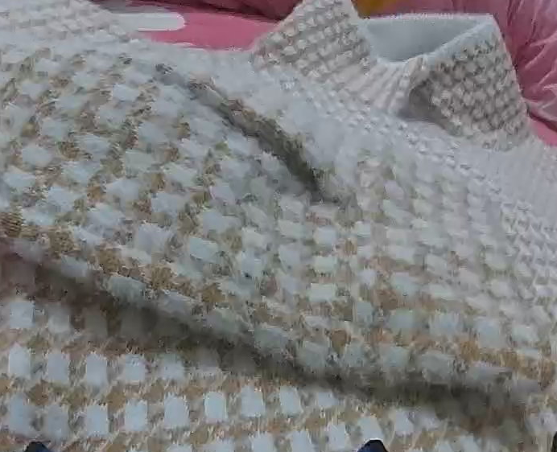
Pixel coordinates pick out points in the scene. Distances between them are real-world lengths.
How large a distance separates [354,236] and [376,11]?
0.490 metres

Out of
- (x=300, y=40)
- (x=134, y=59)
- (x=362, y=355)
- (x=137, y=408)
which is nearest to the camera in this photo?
(x=137, y=408)

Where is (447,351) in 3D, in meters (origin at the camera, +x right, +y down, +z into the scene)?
(0.048, 0.033, 0.131)

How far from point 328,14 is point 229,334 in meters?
0.312

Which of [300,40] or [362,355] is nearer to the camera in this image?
[362,355]

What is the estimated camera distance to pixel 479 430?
13.6 centimetres

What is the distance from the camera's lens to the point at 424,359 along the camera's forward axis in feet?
0.429

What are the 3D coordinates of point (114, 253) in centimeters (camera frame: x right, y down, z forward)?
(-4.1, 0.6, 12.1)

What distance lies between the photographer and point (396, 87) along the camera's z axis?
35.6 centimetres

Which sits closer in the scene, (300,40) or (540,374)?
(540,374)

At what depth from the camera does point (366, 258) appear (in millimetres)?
149

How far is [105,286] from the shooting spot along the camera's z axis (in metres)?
0.120

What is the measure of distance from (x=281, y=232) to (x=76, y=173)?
0.201 ft

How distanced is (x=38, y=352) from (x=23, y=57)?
0.321ft

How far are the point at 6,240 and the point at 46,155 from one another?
2.8 centimetres

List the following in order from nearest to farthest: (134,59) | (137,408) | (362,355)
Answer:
1. (137,408)
2. (362,355)
3. (134,59)

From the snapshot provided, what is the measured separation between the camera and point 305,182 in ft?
0.547

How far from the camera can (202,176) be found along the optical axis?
0.145 metres

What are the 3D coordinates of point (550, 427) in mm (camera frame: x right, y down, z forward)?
(99, 64, 146)

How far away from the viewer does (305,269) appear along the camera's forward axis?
5.54 inches

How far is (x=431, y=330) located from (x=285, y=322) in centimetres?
4.3

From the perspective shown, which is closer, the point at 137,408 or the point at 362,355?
the point at 137,408

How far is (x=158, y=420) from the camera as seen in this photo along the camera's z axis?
110mm
